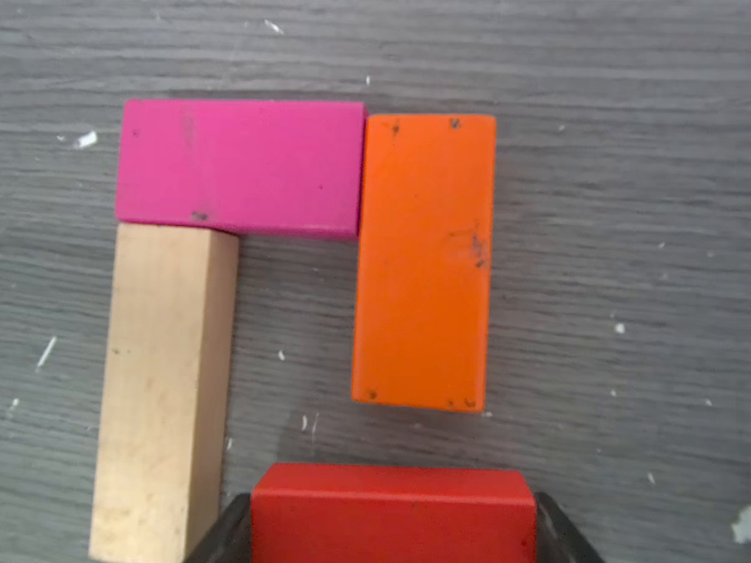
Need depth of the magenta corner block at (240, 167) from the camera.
Close to 9.5 centimetres.
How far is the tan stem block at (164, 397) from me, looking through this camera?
9.5 centimetres from the camera.
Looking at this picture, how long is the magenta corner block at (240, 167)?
Approximately 5.9 centimetres.
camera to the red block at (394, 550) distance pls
8.1 centimetres, roughly.
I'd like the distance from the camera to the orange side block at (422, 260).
I'd estimate 8.9 centimetres.
